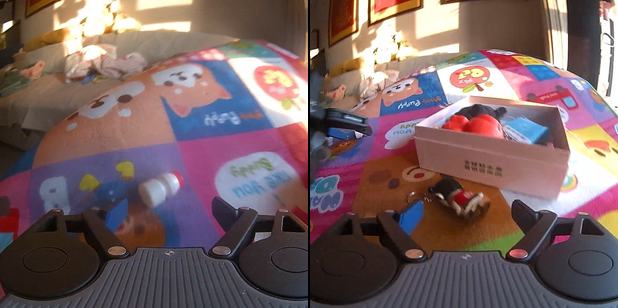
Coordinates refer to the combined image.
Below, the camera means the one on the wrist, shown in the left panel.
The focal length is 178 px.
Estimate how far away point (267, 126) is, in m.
0.277
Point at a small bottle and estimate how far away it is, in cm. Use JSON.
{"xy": [160, 189], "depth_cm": 16.9}
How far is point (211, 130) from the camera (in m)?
0.250
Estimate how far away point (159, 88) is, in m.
0.274
